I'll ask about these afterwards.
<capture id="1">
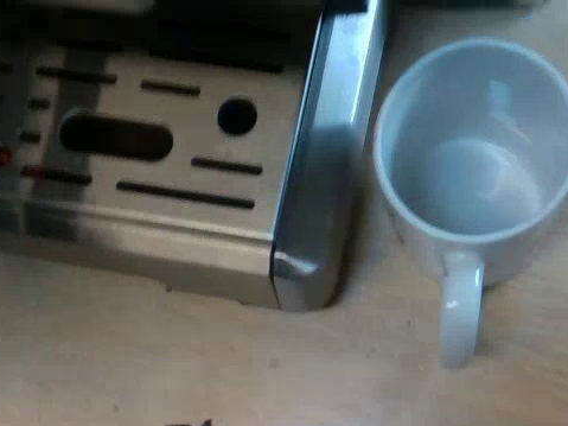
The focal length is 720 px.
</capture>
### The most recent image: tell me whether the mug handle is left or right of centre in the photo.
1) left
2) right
2) right

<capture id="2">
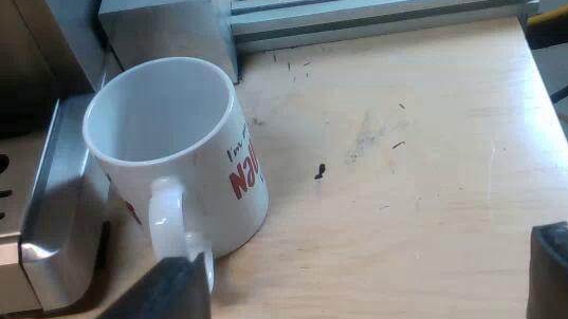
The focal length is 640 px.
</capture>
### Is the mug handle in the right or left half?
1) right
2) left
2) left

